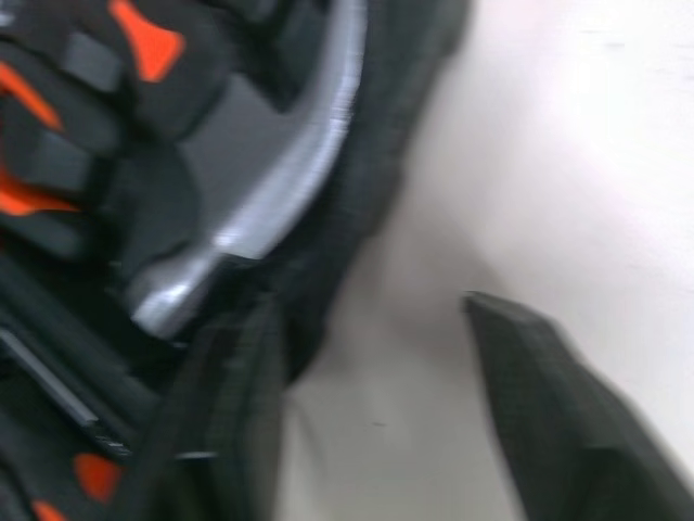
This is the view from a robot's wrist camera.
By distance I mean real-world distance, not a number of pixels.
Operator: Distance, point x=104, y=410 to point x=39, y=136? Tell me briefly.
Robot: Point x=104, y=410 and point x=39, y=136 sit about 8.3 centimeters from each other.
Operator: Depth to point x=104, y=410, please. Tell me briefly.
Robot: The depth of point x=104, y=410 is 12.5 centimeters.
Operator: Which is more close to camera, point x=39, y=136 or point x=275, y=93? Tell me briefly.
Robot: Depth-wise, of point x=39, y=136 and point x=275, y=93, the nearer is point x=275, y=93.
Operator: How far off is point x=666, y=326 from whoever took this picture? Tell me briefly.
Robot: The range from the camera to point x=666, y=326 is 8.1 centimeters.
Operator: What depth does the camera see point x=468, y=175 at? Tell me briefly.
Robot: Point x=468, y=175 sits 9.7 centimeters from the camera.
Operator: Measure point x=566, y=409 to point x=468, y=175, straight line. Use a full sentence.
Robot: A string stretched from point x=566, y=409 to point x=468, y=175 would measure 5.4 centimeters.
